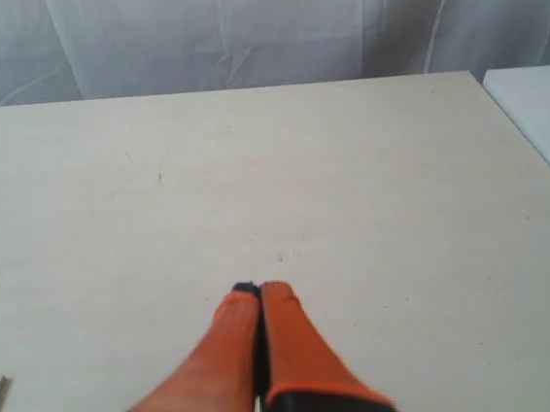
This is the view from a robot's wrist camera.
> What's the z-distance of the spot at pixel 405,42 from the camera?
The spot at pixel 405,42 sits 760 millimetres from the camera.
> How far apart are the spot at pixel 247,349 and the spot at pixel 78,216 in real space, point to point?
The direct distance between the spot at pixel 247,349 and the spot at pixel 78,216 works out to 471 millimetres.
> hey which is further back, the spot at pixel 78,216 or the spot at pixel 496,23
Measured from the camera, the farther of the spot at pixel 78,216 and the spot at pixel 496,23 is the spot at pixel 496,23.
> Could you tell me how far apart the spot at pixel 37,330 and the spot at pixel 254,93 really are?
In the real scene, the spot at pixel 37,330 and the spot at pixel 254,93 are separated by 409 millimetres, point to point.
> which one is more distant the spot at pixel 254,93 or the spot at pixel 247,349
Of the spot at pixel 254,93 and the spot at pixel 247,349, the one with the larger depth is the spot at pixel 254,93.
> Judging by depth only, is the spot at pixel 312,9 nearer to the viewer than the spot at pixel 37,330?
no
